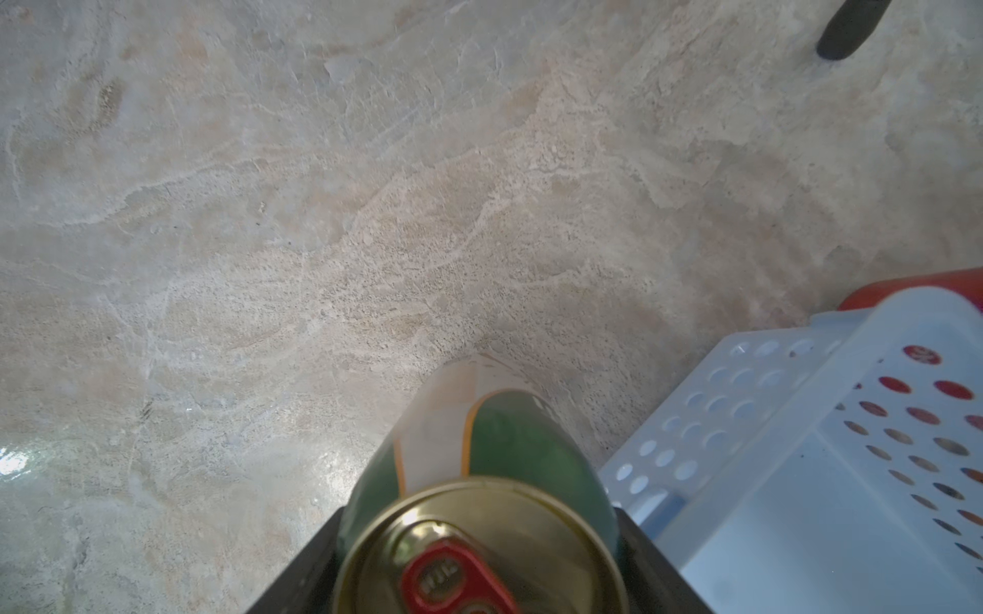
The TCP must translate sideways to align with the green can, by 0.3 cm to the left.
According to the wrist camera, the green can sits relative to the claw's center line at 3.7 cm up.
